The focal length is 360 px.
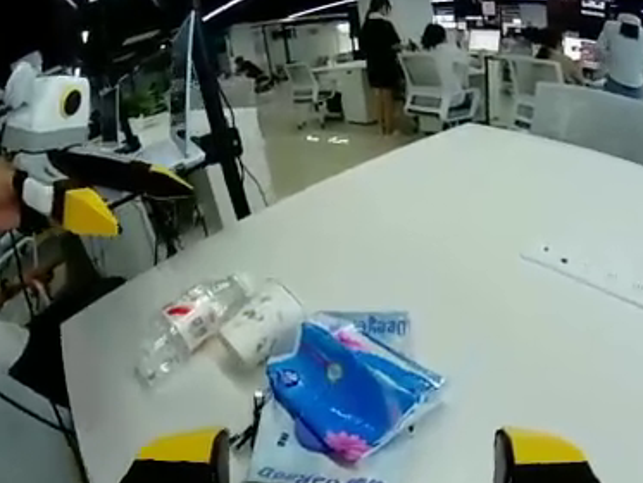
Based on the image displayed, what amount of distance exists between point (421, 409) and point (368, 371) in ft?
0.171

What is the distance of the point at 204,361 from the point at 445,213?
428 mm

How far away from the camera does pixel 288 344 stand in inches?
13.78

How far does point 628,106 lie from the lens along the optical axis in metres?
0.715

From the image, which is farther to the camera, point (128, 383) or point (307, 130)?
point (307, 130)

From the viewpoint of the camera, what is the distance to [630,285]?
0.339 metres

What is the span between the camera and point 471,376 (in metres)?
0.298

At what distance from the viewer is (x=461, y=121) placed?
113.53 inches

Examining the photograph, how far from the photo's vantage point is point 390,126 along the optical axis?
3688mm

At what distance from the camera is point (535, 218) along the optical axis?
51.1cm

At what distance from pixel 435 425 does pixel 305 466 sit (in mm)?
115

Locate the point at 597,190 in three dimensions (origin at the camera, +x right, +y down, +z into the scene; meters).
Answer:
(0.540, -0.113, 0.564)

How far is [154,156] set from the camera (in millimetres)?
667

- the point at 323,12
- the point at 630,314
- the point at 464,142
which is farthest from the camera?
the point at 323,12

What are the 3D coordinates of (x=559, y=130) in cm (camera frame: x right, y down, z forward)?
(70.9, -35.5, 89.6)

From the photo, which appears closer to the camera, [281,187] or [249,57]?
[281,187]

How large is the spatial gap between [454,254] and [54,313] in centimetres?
109.1

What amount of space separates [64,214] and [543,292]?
48.0 centimetres

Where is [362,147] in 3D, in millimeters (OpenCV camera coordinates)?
(405, -951, 3566)

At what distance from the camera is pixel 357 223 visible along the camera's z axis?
23.11 inches

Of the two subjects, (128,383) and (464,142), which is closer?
(128,383)

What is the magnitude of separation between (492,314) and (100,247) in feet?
5.941

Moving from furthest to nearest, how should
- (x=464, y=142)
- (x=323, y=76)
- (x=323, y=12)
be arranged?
(x=323, y=12) > (x=323, y=76) > (x=464, y=142)
